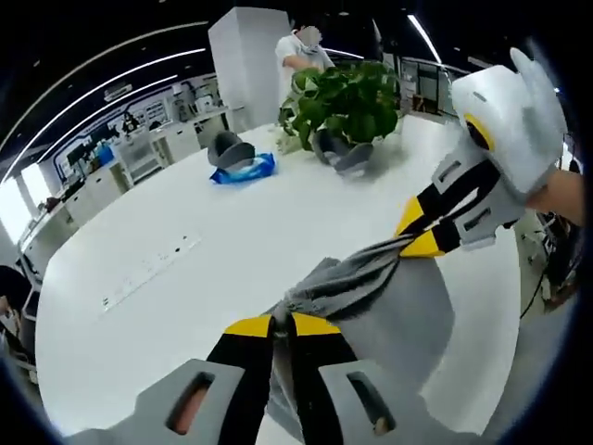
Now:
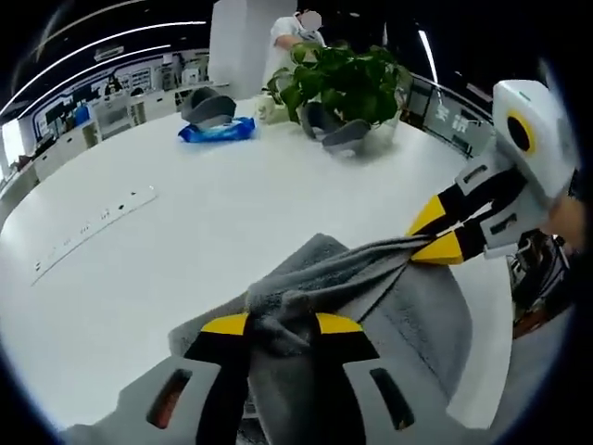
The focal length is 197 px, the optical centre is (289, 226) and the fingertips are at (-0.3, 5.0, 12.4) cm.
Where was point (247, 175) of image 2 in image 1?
[275, 212]
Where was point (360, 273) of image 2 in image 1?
[353, 276]
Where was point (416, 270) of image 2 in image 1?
[406, 264]
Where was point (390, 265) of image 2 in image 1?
[377, 266]
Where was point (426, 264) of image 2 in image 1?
[415, 258]
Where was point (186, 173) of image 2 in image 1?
[225, 216]
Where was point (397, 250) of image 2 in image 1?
[383, 252]
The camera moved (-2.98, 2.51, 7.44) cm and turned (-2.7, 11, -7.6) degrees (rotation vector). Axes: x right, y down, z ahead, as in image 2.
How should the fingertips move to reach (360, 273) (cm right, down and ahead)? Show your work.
Match in image 1: (353, 276)
Lens distortion: small
Corrected for the turn = (353, 276) rotated by (2.7, -11, 7.6) degrees = (307, 270)
Shift in x = 307 - 360 = -53 px
Pixels from centre = 307 - 289 = 18 px
Depth = (focal length · move right - pixels from centre · move ahead) / shift = (197 · (-2.98) - 18 · 7.44) / (-53) = (-587.06 - 133.92) / (-53) = -720.98 / (-53) = 13.6 cm
Right of the camera ≈ 5.3 cm
Down from the camera ≈ 3.5 cm
From the fingertips = (right, down, depth) - fingertips = (5.3, 3.5, 13.6) - (-0.3, 5.0, 12.4) = (5.6, -1.5, 1.2) cm
Would the fingertips close on that exact spot? no
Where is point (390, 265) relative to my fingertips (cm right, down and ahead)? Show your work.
Match in image 1: (377, 266)
Lens distortion: large, but it has little effect on this depth
Corrected for the turn = (377, 266) rotated by (2.7, -11, 7.6) degrees = (329, 262)
Shift in x = 329 - 390 = -61 px
Pixels from centre = 329 - 289 = 40 px
Depth = (focal length · move right - pixels from centre · move ahead) / shift = (197 · (-2.98) - 40 · 7.44) / (-61) = (-587.06 - 297.6) / (-61) = -884.66 / (-61) = 14.5 cm
Right of the camera ≈ 8.4 cm
Down from the camera ≈ 3.3 cm
From the fingertips = (right, down, depth) - fingertips = (8.4, 3.3, 14.5) - (-0.3, 5.0, 12.4) = (8.7, -1.7, 2.1) cm
Would the fingertips close on that exact spot? no
